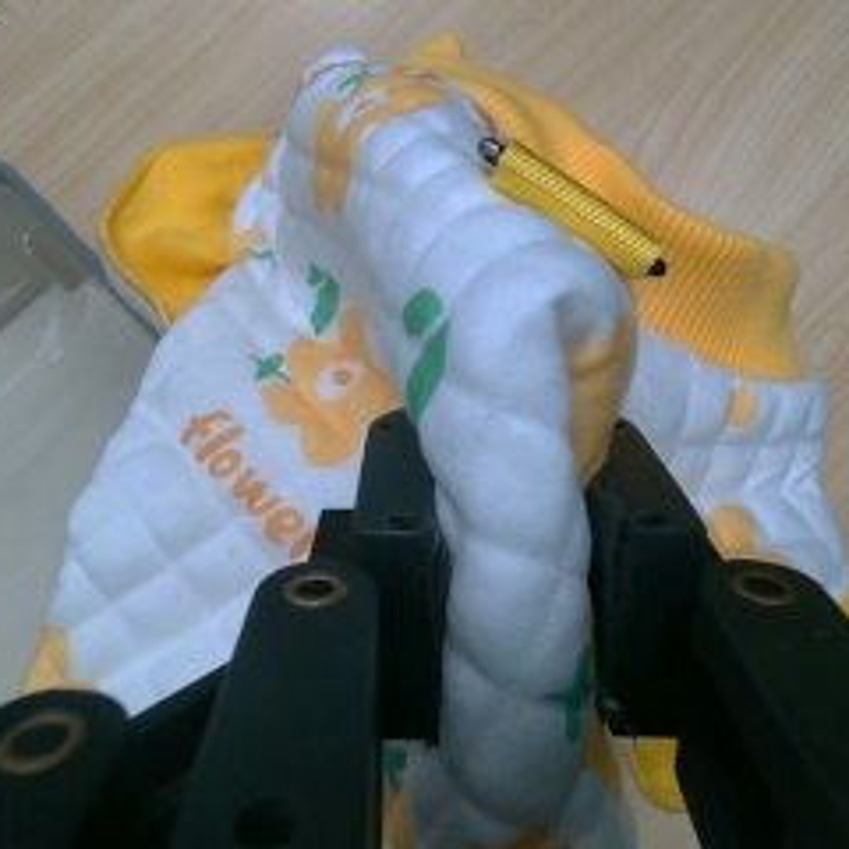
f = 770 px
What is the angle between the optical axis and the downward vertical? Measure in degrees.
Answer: about 18 degrees
